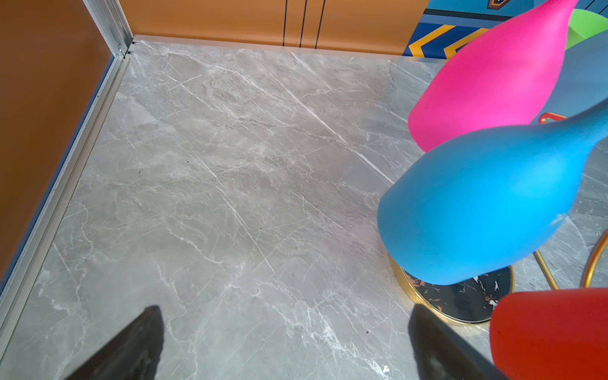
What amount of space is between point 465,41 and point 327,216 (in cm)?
51.6

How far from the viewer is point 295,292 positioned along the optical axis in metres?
0.31

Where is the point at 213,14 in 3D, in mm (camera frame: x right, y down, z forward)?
(-182, -331, 475)

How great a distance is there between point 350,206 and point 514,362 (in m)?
0.23

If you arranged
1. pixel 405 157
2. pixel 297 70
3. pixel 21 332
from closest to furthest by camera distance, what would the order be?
1. pixel 21 332
2. pixel 405 157
3. pixel 297 70

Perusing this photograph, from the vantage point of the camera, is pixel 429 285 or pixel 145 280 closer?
pixel 145 280

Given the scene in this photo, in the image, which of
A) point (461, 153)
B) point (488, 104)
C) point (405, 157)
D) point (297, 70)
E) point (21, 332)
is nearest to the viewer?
point (461, 153)

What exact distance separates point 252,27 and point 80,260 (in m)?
0.48

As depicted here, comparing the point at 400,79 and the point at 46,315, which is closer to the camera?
the point at 46,315

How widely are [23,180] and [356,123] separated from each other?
49.7 cm

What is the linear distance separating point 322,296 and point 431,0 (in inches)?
21.47

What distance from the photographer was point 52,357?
24.7 centimetres

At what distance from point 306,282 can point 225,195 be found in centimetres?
15.5

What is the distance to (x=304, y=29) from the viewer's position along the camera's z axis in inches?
20.21

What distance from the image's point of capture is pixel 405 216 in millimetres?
172

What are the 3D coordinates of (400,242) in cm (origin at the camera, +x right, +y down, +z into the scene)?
(6.6, 3.3, 18.1)

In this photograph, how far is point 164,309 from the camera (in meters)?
0.28

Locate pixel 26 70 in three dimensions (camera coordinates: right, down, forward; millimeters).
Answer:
(-374, -150, 303)

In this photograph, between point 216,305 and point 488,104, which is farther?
point 216,305

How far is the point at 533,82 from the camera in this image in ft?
0.60

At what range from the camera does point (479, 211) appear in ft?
0.43

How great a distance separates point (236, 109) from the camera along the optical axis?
419 mm

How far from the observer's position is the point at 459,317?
0.31 m
